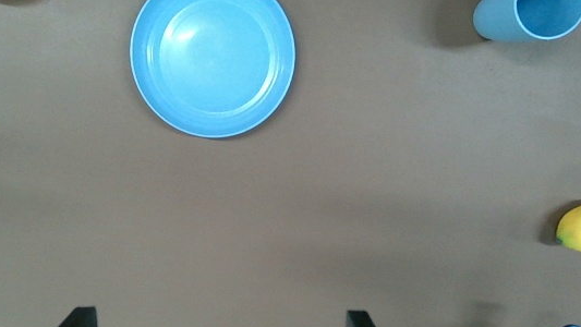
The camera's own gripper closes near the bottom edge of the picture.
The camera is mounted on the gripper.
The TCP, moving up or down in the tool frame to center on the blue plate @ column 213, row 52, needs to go 158 millimeters up.
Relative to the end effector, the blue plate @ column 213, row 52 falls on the left.
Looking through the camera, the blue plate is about 525 millimeters away.
